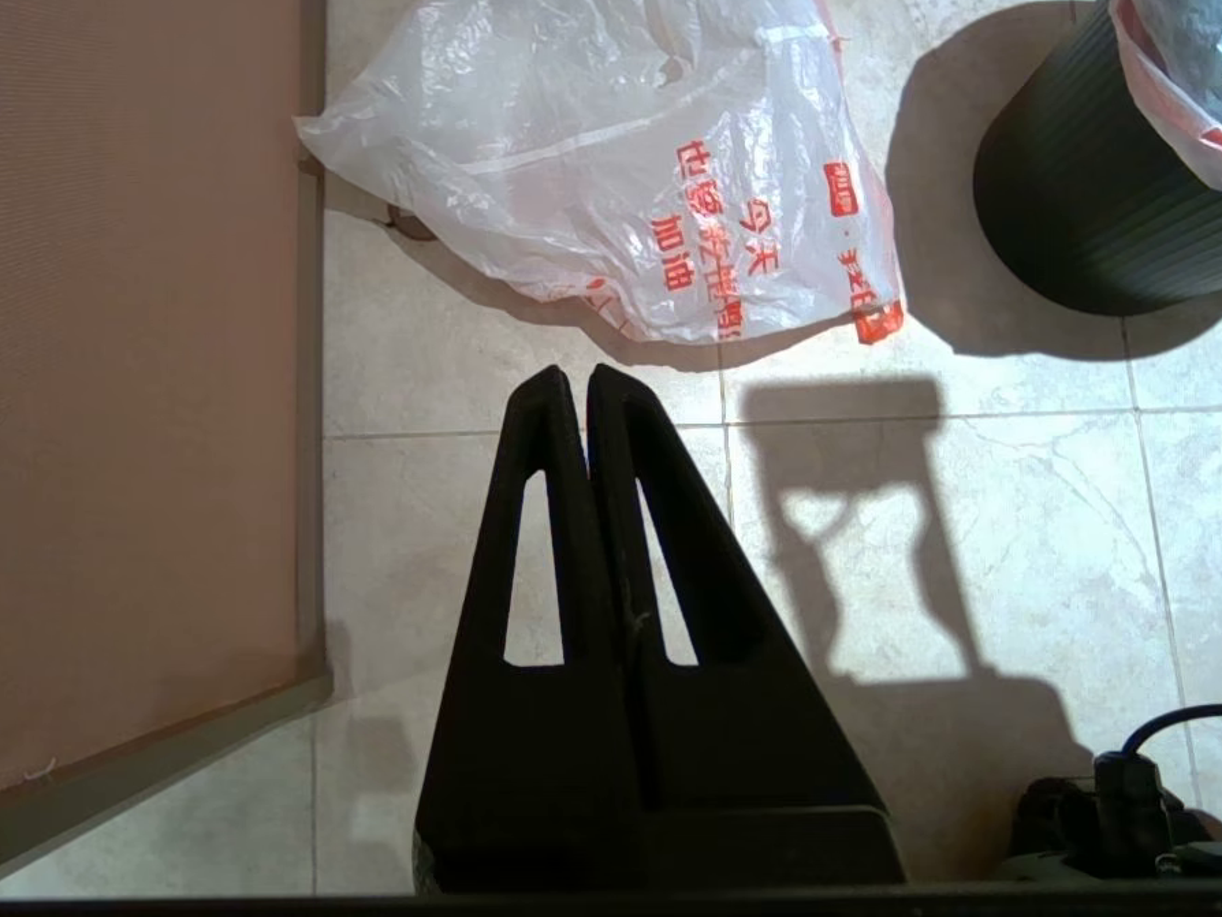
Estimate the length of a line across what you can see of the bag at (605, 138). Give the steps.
True span ~ 37.7 cm
Edges: (302, 138), (856, 138)
Apparent span = 856 - 302 = 554 px
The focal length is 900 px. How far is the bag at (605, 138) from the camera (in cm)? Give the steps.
Distance from the camera = focal length * true span / apparent span = 900 * 37.7 / 554 = 61.2 cm
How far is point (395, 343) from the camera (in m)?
0.690
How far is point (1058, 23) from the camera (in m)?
0.721
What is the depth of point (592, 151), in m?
0.626
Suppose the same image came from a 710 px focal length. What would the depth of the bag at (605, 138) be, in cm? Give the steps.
Distance from the camera = focal length * true span / apparent span = 710 * 37.7 / 554 = 48.3 cm
